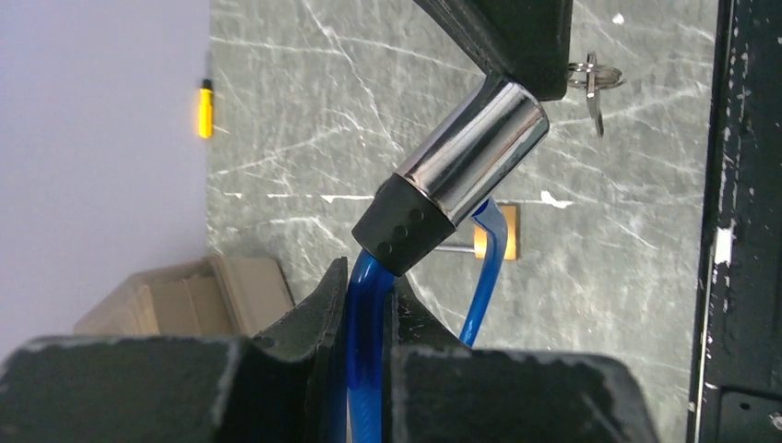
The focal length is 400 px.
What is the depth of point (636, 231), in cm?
36.4
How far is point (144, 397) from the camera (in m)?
0.031
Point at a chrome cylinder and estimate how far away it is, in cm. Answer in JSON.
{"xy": [492, 129], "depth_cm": 10.4}
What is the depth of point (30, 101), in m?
0.498
